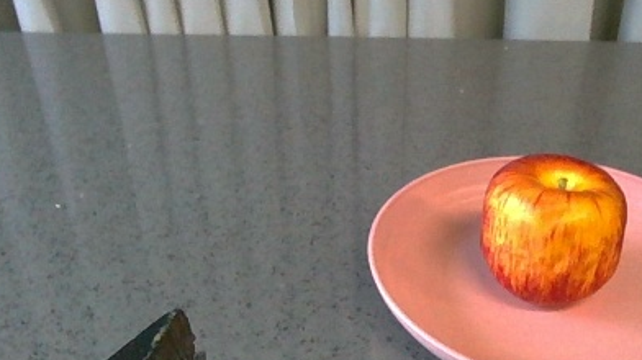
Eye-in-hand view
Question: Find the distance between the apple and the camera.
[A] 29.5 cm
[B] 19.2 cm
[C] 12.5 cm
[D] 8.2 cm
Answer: [A]

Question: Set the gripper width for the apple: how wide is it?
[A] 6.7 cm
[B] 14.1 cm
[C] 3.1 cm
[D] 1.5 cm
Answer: [A]

